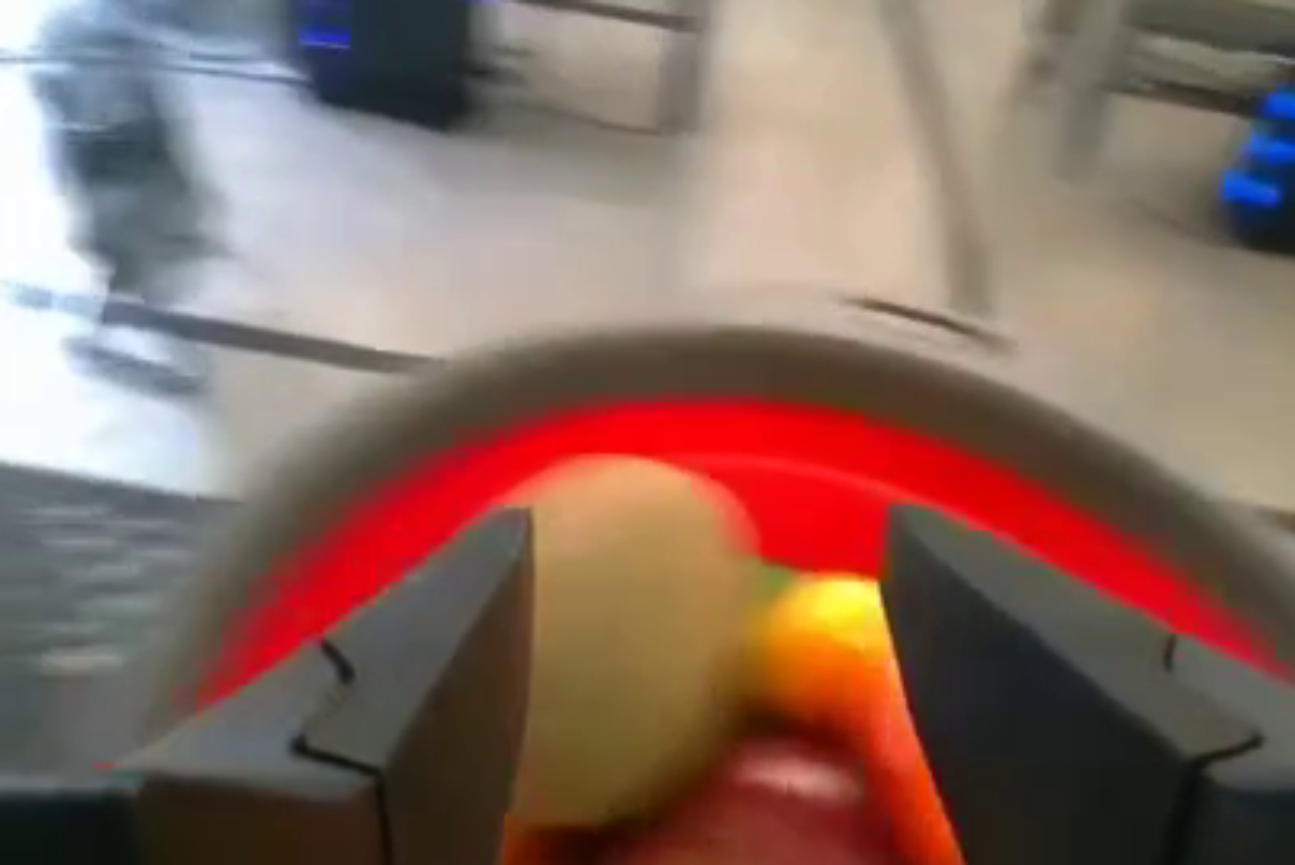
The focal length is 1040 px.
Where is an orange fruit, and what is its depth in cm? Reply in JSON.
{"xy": [824, 638], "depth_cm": 17.1}
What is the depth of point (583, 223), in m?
2.633
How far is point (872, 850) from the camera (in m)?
0.152
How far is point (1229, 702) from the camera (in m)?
0.064
